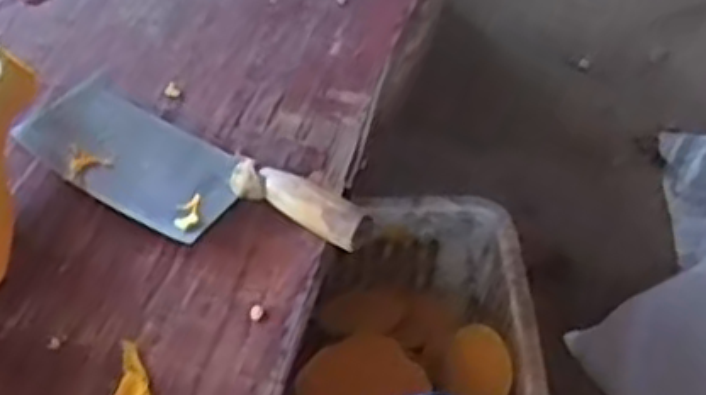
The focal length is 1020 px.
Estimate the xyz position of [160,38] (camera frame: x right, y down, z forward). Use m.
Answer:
(-0.165, -0.137, 0.883)

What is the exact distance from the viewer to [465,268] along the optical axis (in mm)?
911

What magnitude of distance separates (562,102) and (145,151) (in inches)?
29.72

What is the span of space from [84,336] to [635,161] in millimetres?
857

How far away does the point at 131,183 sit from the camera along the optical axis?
755 millimetres

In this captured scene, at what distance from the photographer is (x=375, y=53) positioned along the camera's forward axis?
88.9 cm

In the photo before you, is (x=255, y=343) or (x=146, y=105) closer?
(x=255, y=343)

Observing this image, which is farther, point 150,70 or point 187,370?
point 150,70

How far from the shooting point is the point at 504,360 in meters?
0.824

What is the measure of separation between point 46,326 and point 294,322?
0.530ft

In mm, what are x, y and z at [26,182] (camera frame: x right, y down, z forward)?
(-240, -11, 763)

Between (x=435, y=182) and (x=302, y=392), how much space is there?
0.548 m

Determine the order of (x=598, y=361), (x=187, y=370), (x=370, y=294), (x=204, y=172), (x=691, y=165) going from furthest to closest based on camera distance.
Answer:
(x=691, y=165) → (x=598, y=361) → (x=370, y=294) → (x=204, y=172) → (x=187, y=370)

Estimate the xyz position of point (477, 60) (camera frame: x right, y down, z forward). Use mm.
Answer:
(172, -189, 1387)

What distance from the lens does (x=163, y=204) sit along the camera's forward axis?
2.428 ft

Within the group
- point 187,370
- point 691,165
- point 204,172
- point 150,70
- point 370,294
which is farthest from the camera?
point 691,165

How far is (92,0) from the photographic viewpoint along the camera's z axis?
35.76 inches

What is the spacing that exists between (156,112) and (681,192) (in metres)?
0.744

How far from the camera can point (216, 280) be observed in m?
0.707

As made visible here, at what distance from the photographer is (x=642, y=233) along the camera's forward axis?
1.262 m

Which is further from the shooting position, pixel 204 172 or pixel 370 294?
pixel 370 294

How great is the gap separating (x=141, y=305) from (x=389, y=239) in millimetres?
273

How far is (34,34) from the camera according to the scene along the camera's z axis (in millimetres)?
877
